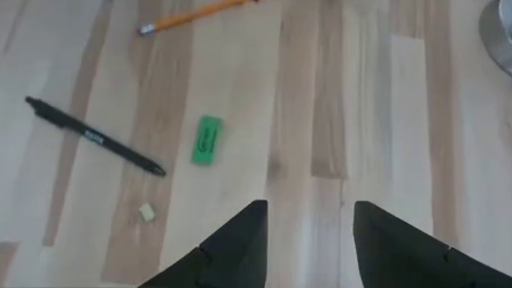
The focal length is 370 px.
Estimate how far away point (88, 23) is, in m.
0.38
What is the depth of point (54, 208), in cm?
32.5
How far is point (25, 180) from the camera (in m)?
0.33
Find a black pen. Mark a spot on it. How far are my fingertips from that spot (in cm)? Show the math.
Where the fingertips would meet: at (313, 214), depth ≈ 10.9 cm
Black pen: at (97, 139), depth ≈ 34.3 cm
Forward = object depth - fingertip depth = 34.3 - 10.9 = 23.4 cm
Right of the fingertips ≈ -17.6 cm
Down from the fingertips ≈ -2.9 cm
Distance = √(forward² + right² + down²) = √(23.4² + (-17.6)² + (-2.9)²) = 29.4 cm
